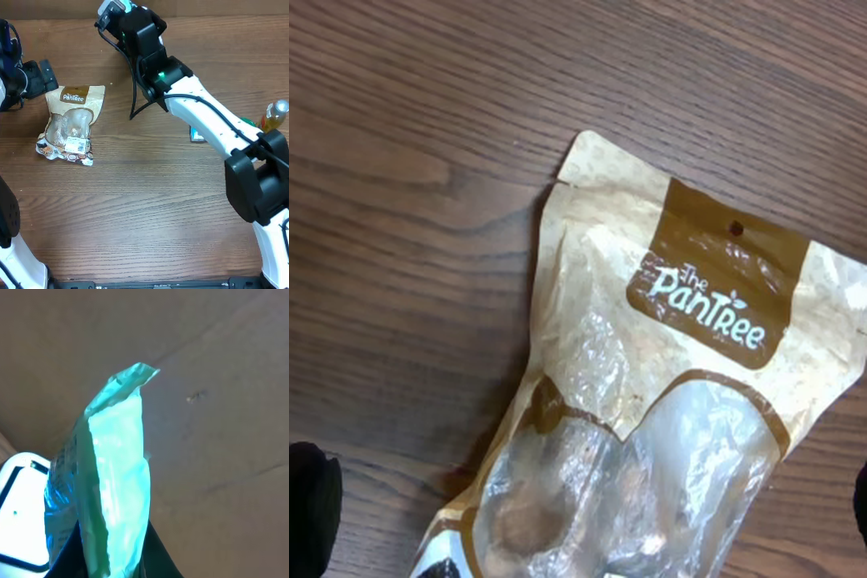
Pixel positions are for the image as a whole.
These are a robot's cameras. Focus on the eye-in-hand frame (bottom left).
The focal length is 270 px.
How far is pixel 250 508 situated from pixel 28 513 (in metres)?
0.22

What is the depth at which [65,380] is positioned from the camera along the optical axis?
275 millimetres

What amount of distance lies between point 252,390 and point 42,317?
0.20 meters

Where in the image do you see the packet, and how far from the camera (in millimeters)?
(112, 491), 71 millimeters

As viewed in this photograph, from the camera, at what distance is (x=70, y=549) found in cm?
6.9

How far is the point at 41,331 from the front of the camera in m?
0.26

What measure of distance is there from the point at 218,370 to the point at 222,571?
0.25 metres

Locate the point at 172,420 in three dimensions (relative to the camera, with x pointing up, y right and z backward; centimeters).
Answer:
(1.3, 2.7, -26.3)

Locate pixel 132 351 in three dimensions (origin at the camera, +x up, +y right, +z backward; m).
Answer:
(0.073, -0.011, -0.243)

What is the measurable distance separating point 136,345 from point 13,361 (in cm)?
14.0

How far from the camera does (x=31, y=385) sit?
288 mm

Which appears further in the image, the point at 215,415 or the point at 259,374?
the point at 215,415

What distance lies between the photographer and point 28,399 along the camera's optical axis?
11.78 inches

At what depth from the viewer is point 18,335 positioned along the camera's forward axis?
0.868 ft

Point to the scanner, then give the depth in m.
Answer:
(13,526), 0.214 m

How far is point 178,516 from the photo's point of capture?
318 mm

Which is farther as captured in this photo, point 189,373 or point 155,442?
point 155,442

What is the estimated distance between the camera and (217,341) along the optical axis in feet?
0.73

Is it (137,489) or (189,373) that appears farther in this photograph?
(189,373)
